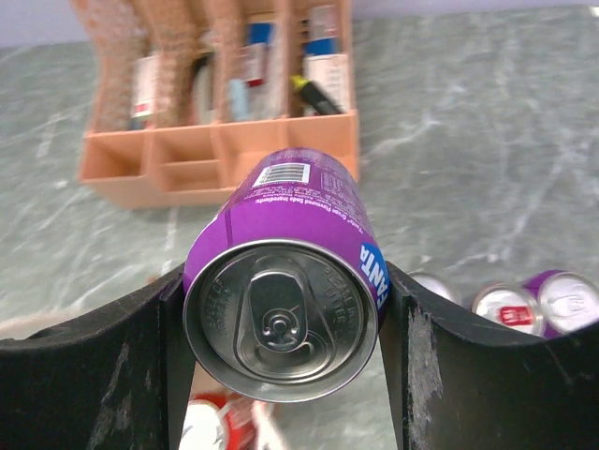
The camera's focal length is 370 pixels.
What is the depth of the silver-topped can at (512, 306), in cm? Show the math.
Real size ≈ 5.1 cm
Opposite edges: (478, 293), (543, 318)
Apparent size = √((543 - 478)² + (318 - 293)²) = 70 px
Depth = focal length × real size / apparent size = 370 × 5.1 / 70 = 27.0 cm
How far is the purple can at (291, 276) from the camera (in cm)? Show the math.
Real size ≈ 6.1 cm
Opposite edges: (183, 316), (377, 245)
Apparent size = √((377 - 183)² + (316 - 245)²) = 207 px
Depth = focal length × real size / apparent size = 370 × 6.1 / 207 = 10.9 cm
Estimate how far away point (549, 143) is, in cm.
47.1
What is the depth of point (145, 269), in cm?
47.3
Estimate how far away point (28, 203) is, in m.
0.524
